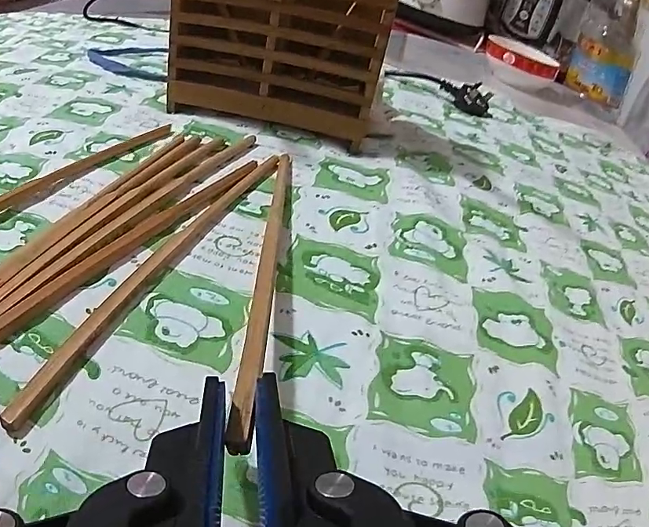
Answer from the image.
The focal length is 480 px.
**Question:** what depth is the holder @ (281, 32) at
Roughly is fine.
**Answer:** 28 centimeters.

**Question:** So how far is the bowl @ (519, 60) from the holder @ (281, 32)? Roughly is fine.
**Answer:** 48 centimeters.

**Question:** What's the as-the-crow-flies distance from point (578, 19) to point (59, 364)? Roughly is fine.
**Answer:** 94 centimeters.

